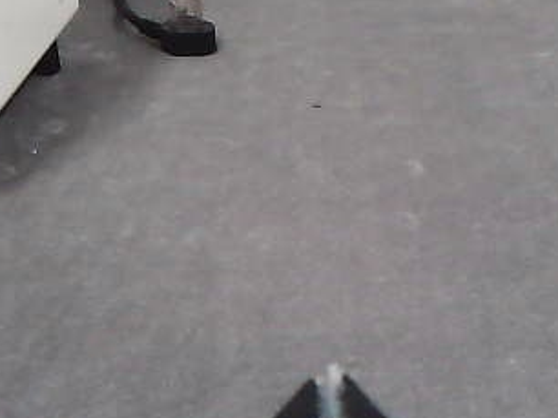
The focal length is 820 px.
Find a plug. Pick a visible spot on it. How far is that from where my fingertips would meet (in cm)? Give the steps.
Where the fingertips would meet: at (334, 396), depth ≈ 13.4 cm
Plug: at (188, 35), depth ≈ 55.7 cm
Ahead = object depth − fingertip depth = 55.7 − 13.4 = 42.3 cm
Right of the fingertips ≈ -9.9 cm
Down from the fingertips ≈ -16.3 cm
Total distance = √(ahead² + right² + down²) = √(42.3² + (-9.9)² + (-16.3)²) = 46.4 cm
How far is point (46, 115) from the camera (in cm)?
47.1
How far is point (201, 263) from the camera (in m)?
0.357
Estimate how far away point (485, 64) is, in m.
0.566
